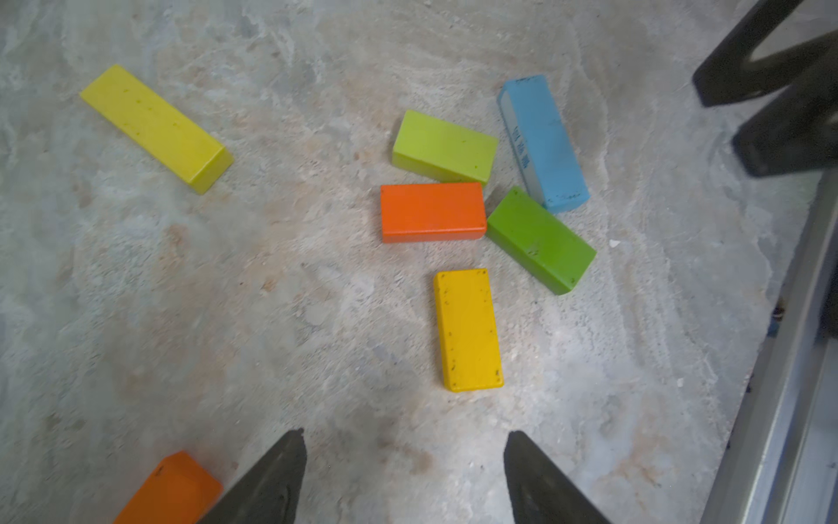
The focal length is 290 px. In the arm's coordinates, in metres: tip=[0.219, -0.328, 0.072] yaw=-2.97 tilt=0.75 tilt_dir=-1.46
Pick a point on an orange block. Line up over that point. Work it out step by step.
Orange block: pixel (426, 212)
Going straight down, the gripper lands at: (401, 412)
Error right in the picture ≈ 0.013 m
Error up in the picture ≈ 0.098 m
Picture right, in the arm's axes = (cos(yaw), sin(yaw)) = (cos(-2.97), sin(-2.97)) = (-0.985, -0.171)
Picture up, in the arm's axes = (-sin(yaw), cos(yaw)) = (0.171, -0.985)
Move = error right × picture right + error up × picture up = 0.013 × (-0.985, -0.171) + 0.098 × (0.171, -0.985) = (0.004, -0.099) m
Goal = tip + move = (0.219, -0.328) + (0.004, -0.099) = (0.223, -0.427) m
Length of the move = √(0.004² + (-0.099)²) = 0.099 m
Lined up already (within 0.02 m)? 0.099 ≥ 0.02, so no
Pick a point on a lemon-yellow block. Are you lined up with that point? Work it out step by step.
Lemon-yellow block: pixel (437, 148)
Going straight down, the gripper lands at: (401, 412)
Error right in the picture ≈ 0.021 m
Error up in the picture ≈ 0.136 m
Picture right, in the arm's axes = (cos(yaw), sin(yaw)) = (cos(-2.97), sin(-2.97)) = (-0.985, -0.171)
Picture up, in the arm's axes = (-sin(yaw), cos(yaw)) = (0.171, -0.985)
Move = error right × picture right + error up × picture up = 0.021 × (-0.985, -0.171) + 0.136 × (0.171, -0.985) = (0.003, -0.138) m
Goal = tip + move = (0.219, -0.328) + (0.003, -0.138) = (0.222, -0.466) m
Length of the move = √(0.003² + (-0.138)²) = 0.138 m
Lined up (within 0.02 m)? 0.138 ≥ 0.02, so no
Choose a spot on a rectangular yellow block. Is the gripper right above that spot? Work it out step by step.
Rectangular yellow block: pixel (118, 95)
Going straight down, the gripper lands at: (401, 412)
Error right in the picture ≈ -0.163 m
Error up in the picture ≈ 0.162 m
Picture right, in the arm's axes = (cos(yaw), sin(yaw)) = (cos(-2.97), sin(-2.97)) = (-0.985, -0.171)
Picture up, in the arm's axes = (-sin(yaw), cos(yaw)) = (0.171, -0.985)
Move = error right × picture right + error up × picture up = -0.163 × (-0.985, -0.171) + 0.162 × (0.171, -0.985) = (0.188, -0.132) m
Goal = tip + move = (0.219, -0.328) + (0.188, -0.132) = (0.407, -0.460) m
Length of the move = √(0.188² + (-0.132)²) = 0.230 m
Lined up (within 0.02 m)? 0.230 ≥ 0.02, so no
